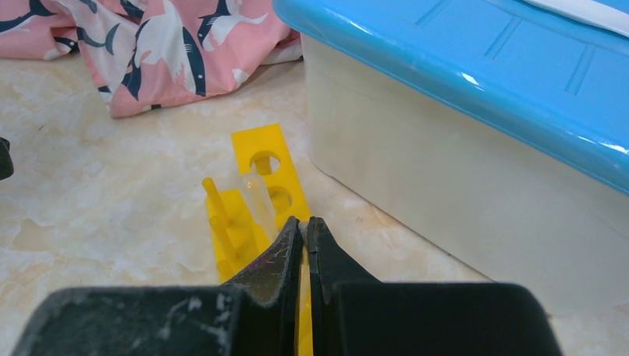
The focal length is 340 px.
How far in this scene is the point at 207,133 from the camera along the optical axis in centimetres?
37.2

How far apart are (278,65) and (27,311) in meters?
0.355

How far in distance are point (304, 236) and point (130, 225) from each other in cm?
25.1

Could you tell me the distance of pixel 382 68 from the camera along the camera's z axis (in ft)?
0.585

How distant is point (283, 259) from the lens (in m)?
0.095

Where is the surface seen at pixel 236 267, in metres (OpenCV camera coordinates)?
(-0.065, 0.074, 0.278)

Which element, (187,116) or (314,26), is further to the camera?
(187,116)

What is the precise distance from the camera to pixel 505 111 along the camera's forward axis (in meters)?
0.152

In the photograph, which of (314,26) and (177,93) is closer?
(314,26)

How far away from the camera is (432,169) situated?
231 millimetres

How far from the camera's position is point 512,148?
176mm

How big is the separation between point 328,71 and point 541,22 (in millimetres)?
130

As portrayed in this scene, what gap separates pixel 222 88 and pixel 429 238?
0.276 metres

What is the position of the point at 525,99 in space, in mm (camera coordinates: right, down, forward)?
(95, -36, 150)

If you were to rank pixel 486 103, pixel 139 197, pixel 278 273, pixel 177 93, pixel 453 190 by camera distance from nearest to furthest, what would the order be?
pixel 278 273
pixel 486 103
pixel 453 190
pixel 139 197
pixel 177 93

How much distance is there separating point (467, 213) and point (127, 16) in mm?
443

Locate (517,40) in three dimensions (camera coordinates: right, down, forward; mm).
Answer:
(112, -76, 182)

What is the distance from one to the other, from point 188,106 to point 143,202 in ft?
0.423

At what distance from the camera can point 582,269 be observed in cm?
21.3

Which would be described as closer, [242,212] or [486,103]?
[486,103]

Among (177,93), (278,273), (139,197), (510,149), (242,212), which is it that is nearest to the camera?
(278,273)

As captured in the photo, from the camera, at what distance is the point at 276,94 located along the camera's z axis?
0.409 meters

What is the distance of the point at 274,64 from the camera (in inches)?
17.30
